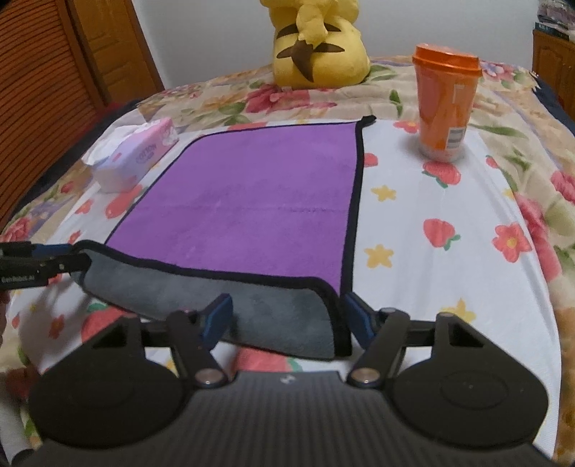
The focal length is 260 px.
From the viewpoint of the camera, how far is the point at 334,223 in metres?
0.235

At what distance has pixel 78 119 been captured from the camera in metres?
0.648

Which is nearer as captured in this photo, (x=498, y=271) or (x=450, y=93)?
(x=498, y=271)

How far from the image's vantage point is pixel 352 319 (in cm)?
11.9

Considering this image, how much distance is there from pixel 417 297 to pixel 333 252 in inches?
3.02

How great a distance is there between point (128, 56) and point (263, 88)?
1399mm

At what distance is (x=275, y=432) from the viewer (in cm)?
3.9

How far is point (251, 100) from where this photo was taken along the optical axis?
56.3 cm

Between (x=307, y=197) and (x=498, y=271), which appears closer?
(x=498, y=271)

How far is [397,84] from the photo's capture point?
50.9 centimetres

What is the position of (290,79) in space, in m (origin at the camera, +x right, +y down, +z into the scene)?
(0.003, -0.358, 0.541)

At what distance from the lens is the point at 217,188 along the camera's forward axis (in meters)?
0.310

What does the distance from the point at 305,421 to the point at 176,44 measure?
2041 millimetres

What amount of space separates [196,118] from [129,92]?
1.278 m

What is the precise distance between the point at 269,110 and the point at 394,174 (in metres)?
0.357

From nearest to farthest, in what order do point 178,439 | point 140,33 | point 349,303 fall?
point 178,439
point 349,303
point 140,33

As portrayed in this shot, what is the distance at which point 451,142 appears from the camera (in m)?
0.253

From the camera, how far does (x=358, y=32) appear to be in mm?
518

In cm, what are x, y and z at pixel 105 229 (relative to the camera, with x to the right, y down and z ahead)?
(-26.3, -0.9, 31.6)

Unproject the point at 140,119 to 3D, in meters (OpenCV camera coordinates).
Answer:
(-0.281, -0.220, 0.413)

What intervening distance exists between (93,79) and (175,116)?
1.506 ft

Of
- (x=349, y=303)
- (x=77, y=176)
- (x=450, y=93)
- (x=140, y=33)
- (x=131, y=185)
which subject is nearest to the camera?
(x=349, y=303)

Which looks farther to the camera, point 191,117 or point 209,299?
point 191,117
